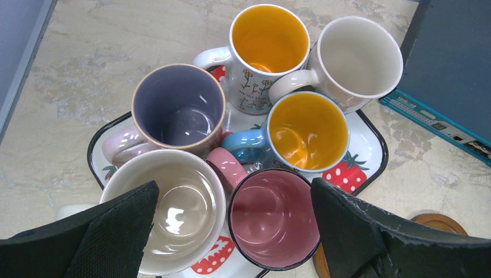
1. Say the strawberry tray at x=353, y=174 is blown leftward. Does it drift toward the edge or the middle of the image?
The middle
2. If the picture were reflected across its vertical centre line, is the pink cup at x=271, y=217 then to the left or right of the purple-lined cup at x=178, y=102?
Left
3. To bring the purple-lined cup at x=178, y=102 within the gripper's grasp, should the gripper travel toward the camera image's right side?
No
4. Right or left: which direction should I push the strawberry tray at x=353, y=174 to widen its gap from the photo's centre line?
Right
